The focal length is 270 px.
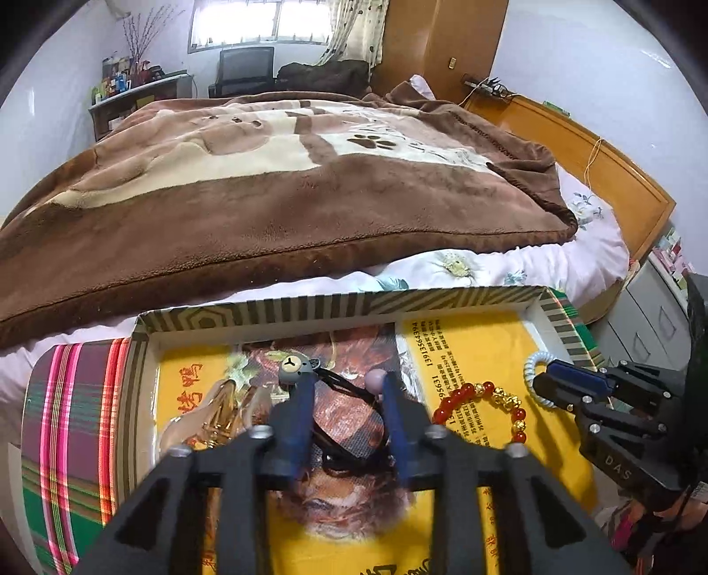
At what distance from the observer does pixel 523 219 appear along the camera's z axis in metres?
0.51

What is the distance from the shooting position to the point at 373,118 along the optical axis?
3.017 feet

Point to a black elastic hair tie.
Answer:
(349, 424)

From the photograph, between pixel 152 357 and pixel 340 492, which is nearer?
pixel 340 492

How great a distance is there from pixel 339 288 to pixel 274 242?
97 mm

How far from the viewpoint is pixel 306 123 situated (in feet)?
2.20

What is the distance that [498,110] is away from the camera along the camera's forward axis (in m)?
1.18

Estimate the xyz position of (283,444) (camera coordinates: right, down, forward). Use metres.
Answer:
(-0.021, 0.042, 0.075)

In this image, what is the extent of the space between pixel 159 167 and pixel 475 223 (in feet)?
2.00

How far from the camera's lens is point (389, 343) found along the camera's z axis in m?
0.18

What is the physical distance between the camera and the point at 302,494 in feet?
0.38

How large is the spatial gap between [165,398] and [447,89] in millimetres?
2002

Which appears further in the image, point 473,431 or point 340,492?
point 473,431

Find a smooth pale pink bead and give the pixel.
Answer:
[375,380]

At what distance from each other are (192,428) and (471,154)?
1076 millimetres

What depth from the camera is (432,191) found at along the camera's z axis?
1.659 feet

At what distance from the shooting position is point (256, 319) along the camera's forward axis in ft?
0.52

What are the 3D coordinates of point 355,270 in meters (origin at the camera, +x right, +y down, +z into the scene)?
(0.005, -0.045, 0.311)

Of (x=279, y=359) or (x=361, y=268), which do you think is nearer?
(x=279, y=359)
